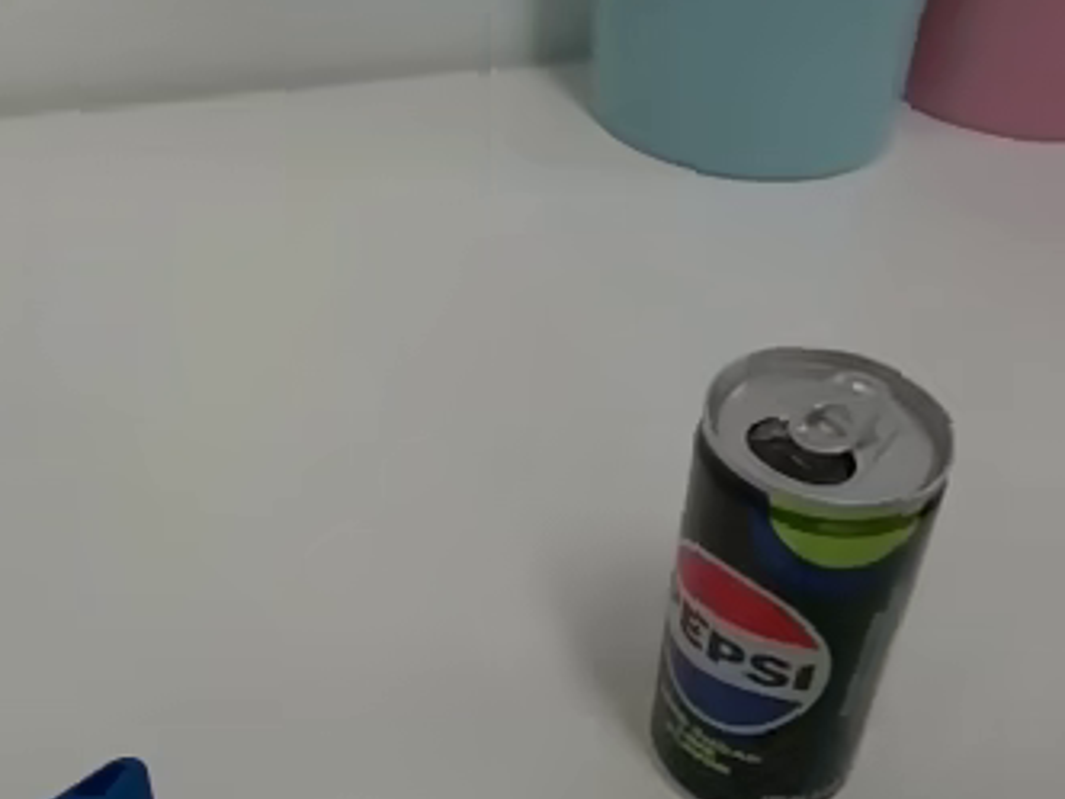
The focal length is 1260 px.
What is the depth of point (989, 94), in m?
0.624
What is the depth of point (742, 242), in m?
0.522
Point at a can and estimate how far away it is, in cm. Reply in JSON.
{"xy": [806, 521], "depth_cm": 24.3}
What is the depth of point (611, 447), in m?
0.403
